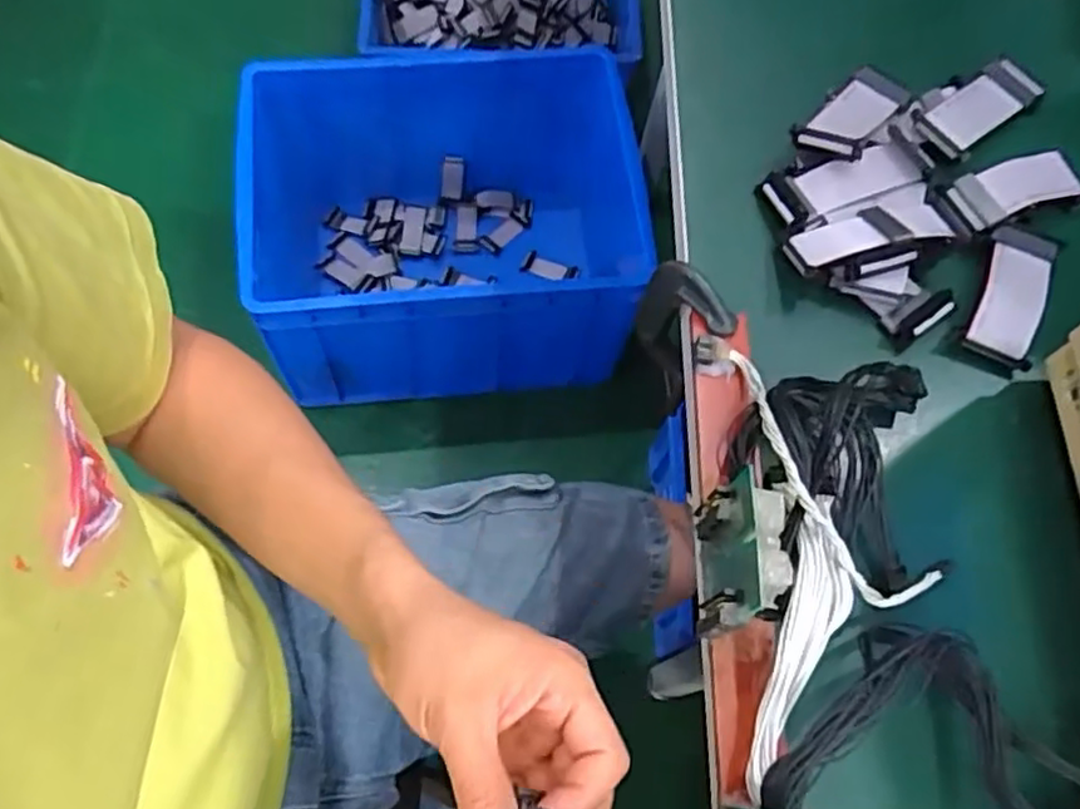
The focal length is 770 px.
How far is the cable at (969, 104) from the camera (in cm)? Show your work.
Opposite edges: (920, 145), (1023, 70)
Real size ≈ 8.0 cm
Size in pixels = √((1023 - 920)² + (145 - 70)²) = 127 px
Depth = focal length · real size / size in pixels = 770 · 8.0 / 127 = 48.5 cm
